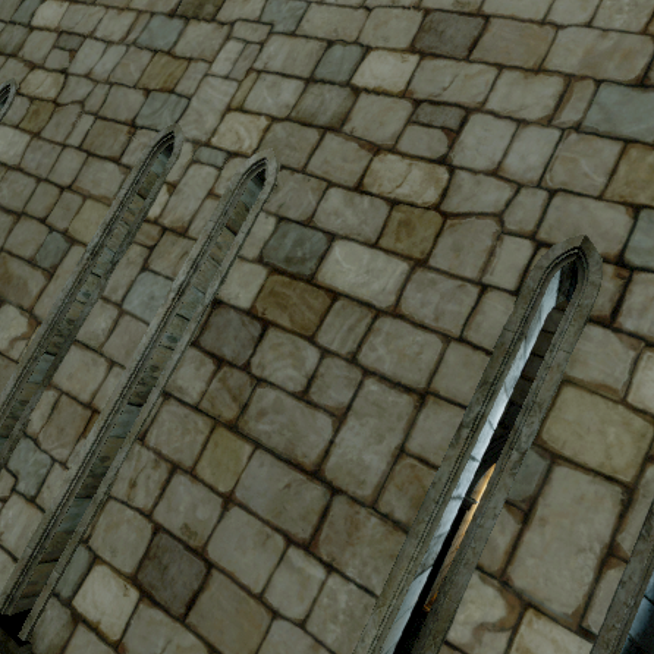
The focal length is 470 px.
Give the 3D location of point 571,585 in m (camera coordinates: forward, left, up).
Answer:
(1.96, -1.13, -1.20)

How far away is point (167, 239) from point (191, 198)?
14.1 inches

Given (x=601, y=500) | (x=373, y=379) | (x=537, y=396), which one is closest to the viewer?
(x=601, y=500)

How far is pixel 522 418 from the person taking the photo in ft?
7.59

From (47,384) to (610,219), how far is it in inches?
154

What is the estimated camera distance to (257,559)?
261 centimetres

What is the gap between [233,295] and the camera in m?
3.29

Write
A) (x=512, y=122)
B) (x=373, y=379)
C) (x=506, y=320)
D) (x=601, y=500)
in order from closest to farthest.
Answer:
(x=601, y=500)
(x=506, y=320)
(x=373, y=379)
(x=512, y=122)

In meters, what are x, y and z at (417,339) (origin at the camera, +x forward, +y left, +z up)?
(2.67, -0.53, -0.08)

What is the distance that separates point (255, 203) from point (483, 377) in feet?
6.62

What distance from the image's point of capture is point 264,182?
3.56 metres

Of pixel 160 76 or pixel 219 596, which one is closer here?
pixel 219 596

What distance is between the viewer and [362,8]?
3.70 m

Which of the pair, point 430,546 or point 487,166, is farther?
point 487,166

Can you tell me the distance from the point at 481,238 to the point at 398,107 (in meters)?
1.18

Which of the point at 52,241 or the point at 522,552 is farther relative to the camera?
the point at 52,241

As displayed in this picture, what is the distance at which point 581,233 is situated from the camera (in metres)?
2.49

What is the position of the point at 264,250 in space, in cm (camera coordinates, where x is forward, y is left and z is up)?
(331, 40, 51)

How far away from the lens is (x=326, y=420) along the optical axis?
8.95 feet

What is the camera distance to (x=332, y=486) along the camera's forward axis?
258 cm

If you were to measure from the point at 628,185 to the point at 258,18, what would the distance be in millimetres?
3208

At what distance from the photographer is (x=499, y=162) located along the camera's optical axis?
2836 mm

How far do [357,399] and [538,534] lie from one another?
1.19 metres
